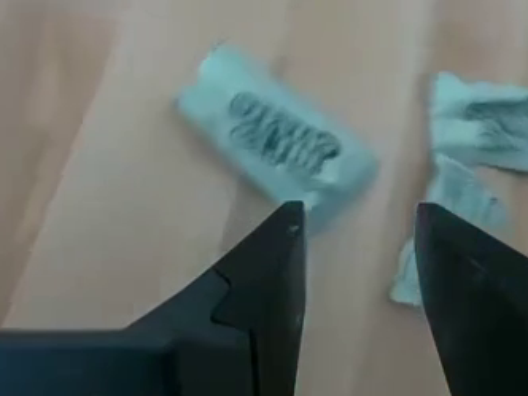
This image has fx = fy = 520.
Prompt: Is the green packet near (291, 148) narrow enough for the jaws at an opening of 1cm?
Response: Nope

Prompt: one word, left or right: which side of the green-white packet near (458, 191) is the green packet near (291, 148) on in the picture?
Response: Left

